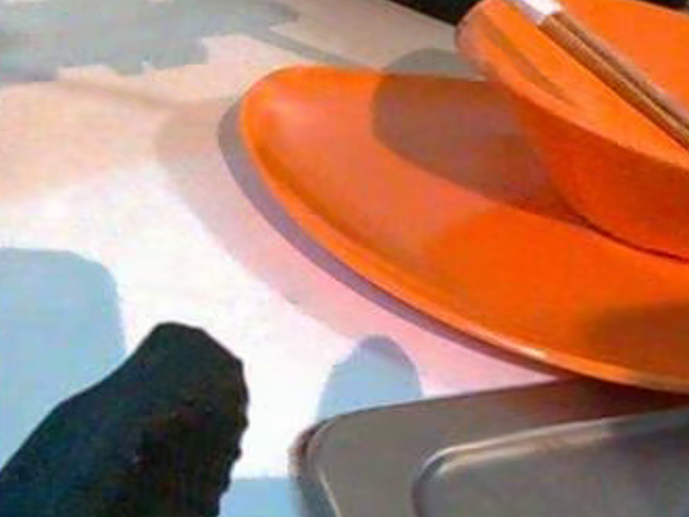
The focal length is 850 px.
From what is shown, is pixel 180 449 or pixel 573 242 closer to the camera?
pixel 180 449

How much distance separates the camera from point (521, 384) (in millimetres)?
226

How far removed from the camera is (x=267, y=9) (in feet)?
1.60

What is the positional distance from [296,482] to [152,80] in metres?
0.24

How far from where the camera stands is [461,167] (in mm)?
325

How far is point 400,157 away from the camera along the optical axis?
1.053 ft

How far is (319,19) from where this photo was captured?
48.4 cm

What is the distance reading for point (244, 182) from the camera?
0.31 metres

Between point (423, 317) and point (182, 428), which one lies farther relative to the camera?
point (423, 317)

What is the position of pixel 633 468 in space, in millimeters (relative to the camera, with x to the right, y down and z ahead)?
(74, 54, 202)

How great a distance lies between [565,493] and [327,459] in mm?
57

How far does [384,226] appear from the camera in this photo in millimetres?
277

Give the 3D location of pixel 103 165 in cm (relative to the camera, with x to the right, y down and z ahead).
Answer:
(-8.4, -3.2, 31.3)

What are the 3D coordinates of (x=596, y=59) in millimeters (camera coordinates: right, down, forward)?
(92, -73, 300)

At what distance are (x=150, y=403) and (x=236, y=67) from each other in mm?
342

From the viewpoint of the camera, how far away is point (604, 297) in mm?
263

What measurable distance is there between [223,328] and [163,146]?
115 mm

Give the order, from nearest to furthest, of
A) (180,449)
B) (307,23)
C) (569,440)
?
(180,449)
(569,440)
(307,23)

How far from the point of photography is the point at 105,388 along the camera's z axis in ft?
0.28

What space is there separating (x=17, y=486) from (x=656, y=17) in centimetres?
36.0

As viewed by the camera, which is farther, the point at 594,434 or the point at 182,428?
the point at 594,434

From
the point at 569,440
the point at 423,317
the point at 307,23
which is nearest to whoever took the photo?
the point at 569,440
